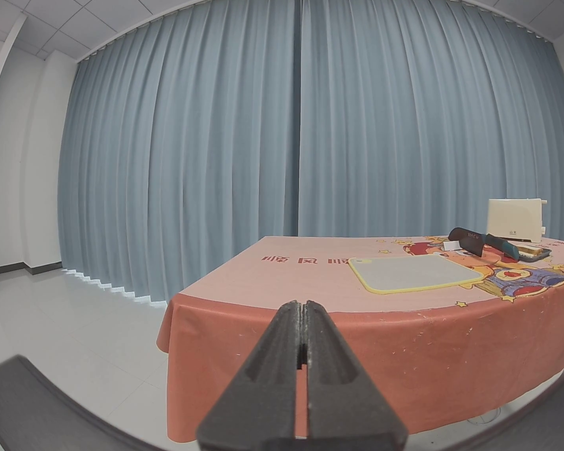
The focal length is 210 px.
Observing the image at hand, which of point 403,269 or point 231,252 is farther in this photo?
point 231,252

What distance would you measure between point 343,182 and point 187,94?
4.463 ft

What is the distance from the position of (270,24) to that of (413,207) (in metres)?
1.762

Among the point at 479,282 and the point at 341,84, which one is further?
the point at 341,84

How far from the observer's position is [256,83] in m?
1.245

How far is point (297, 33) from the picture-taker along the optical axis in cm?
117.6

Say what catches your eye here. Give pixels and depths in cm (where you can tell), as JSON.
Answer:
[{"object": "toaster", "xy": [516, 219]}, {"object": "cutting board", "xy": [412, 271], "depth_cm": 38.6}, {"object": "knife", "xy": [502, 246]}]

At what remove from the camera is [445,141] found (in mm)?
1086

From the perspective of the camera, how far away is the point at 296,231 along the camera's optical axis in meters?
1.358

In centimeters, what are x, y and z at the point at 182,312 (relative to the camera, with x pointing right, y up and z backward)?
(-14.4, -13.0, -27.9)

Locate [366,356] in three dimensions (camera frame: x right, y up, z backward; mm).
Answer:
(106, -172, -234)

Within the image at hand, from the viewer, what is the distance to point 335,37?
44.28 inches

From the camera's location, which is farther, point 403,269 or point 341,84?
point 341,84

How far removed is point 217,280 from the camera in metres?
0.383

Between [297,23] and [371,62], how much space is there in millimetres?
686

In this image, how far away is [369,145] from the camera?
119.7 cm

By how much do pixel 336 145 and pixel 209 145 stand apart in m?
0.880

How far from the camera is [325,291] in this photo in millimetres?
340
